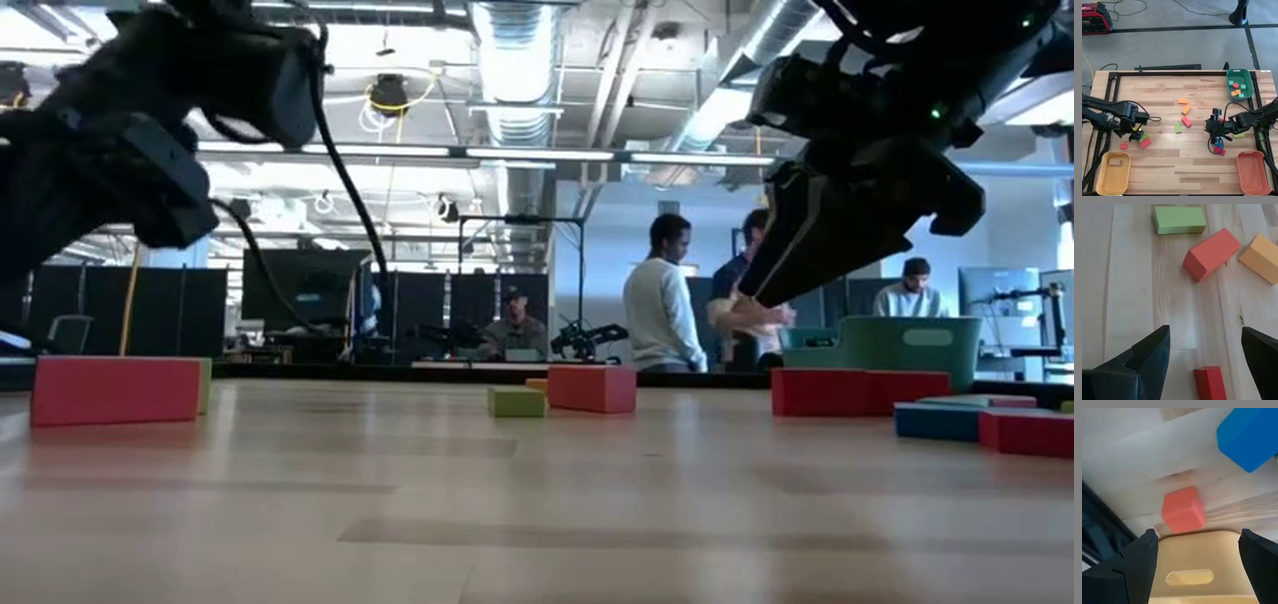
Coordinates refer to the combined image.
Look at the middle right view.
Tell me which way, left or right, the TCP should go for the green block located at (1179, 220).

left

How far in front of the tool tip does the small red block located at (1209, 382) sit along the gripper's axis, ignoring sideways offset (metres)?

about 0.019 metres

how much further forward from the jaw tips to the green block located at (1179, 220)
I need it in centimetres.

about 13.6 centimetres

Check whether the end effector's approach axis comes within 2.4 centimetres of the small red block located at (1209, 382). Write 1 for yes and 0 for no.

0

